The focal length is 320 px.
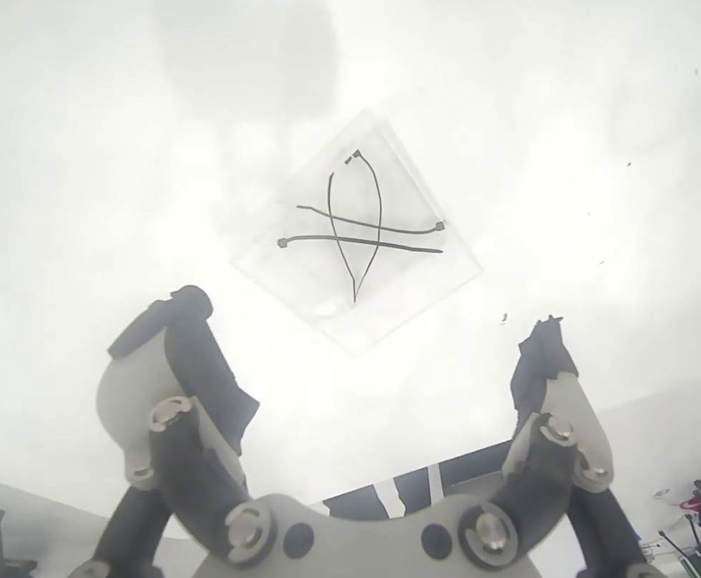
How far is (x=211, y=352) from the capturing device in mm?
105

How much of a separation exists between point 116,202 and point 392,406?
259 millimetres

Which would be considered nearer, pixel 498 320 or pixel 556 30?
pixel 556 30

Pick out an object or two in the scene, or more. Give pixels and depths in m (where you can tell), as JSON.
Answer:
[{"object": "small clear square plate", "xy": [426, 287]}, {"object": "tabletop", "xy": [648, 116], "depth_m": 0.173}]

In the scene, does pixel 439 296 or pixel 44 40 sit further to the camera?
pixel 439 296

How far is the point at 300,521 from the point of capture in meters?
0.06

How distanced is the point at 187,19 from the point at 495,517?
19.7 centimetres

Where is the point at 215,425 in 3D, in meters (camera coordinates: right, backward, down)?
(-0.035, -0.083, 0.036)

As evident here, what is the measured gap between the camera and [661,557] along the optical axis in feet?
10.54

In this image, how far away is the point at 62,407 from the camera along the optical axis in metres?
0.26

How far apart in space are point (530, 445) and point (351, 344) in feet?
0.61

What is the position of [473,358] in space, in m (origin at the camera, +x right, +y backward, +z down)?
(0.111, -0.274, 0.063)

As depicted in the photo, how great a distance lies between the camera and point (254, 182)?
18.0cm

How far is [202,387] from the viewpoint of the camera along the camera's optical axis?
3.56 inches

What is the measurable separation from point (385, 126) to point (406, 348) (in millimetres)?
162

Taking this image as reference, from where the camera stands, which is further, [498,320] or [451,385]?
[451,385]

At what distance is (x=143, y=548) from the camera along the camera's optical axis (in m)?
0.07

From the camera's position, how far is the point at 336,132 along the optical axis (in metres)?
0.17
